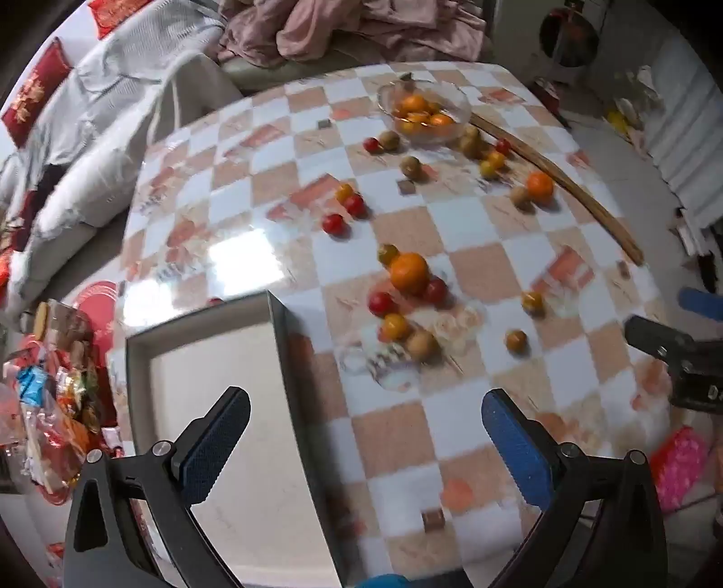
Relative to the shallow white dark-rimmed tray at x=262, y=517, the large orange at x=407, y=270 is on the right in the image.
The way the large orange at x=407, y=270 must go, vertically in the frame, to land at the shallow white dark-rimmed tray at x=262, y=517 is down.
